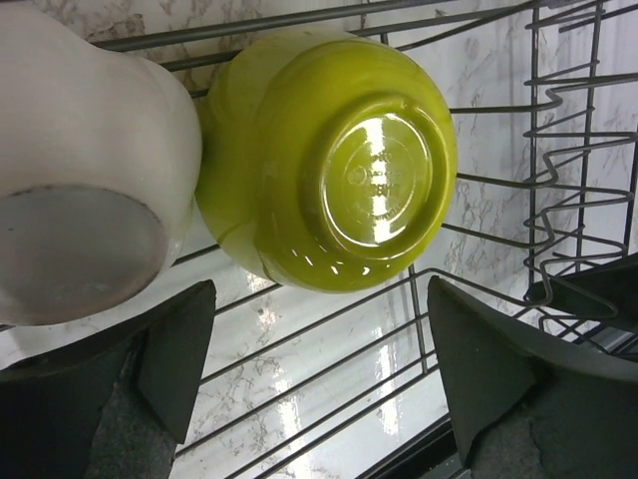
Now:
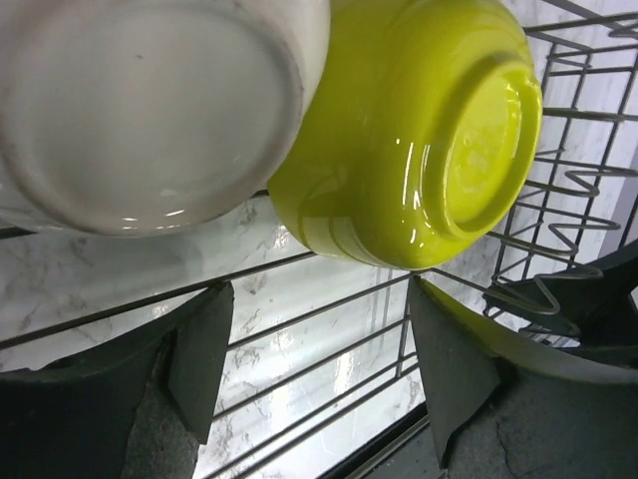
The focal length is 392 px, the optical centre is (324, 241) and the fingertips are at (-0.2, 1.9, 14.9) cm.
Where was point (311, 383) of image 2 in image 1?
[333, 382]
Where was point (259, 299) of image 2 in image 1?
[269, 316]
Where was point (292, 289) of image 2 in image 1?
[300, 305]
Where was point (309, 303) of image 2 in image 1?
[320, 313]
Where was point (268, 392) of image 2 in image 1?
[290, 393]
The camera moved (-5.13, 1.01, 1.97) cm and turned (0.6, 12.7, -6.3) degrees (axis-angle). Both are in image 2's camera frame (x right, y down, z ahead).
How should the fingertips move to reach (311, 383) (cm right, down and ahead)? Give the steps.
Match in image 1: (333, 382)
Lens distortion: small
Without the rotation = (333, 382) rotated by (-0.6, -12.7, 6.3) degrees = (229, 385)
Shift in x = 229 - 311 = -82 px
Pixels from centre = 229 - 324 = -95 px
Depth = (focal length * move right - pixels from centre * move ahead) / shift = (392 * (-5.13) - (-95) * 1.97) / (-82) = (-2010.96 - (-187.15)) / (-82) = -1823.81 / (-82) = 22.2 cm
Right of the camera = (x - centre x) * depth / focal length = (311 - 324) * 22.2 / 392 = -0.7 cm
Down from the camera = (y - centre y) * depth / focal length = (383 - 241) * 22.2 / 392 = 8.0 cm
Offset = (right, down, depth) - fingertips = (-0.7, 8.0, 22.2) - (-0.2, 1.9, 14.9) = (-0.5, 6.1, 7.3) cm
Between the fingers? no
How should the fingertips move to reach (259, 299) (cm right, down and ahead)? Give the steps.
Match in image 1: (269, 316)
Lens distortion: small
Without the rotation = (269, 316) rotated by (-0.6, -12.7, 6.3) degrees = (167, 313)
Shift in x = 167 - 259 = -92 px
Pixels from centre = 167 - 324 = -157 px
Depth = (focal length * move right - pixels from centre * move ahead) / shift = (392 * (-5.13) - (-157) * 1.97) / (-92) = (-2010.96 - (-309.29)) / (-92) = -1701.67 / (-92) = 18.5 cm
Right of the camera = (x - centre x) * depth / focal length = (259 - 324) * 18.5 / 392 = -3.1 cm
Down from the camera = (y - centre y) * depth / focal length = (299 - 241) * 18.5 / 392 = 2.7 cm
Offset = (right, down, depth) - fingertips = (-3.1, 2.7, 18.5) - (-0.2, 1.9, 14.9) = (-2.9, 0.8, 3.6) cm
Between the fingers? no
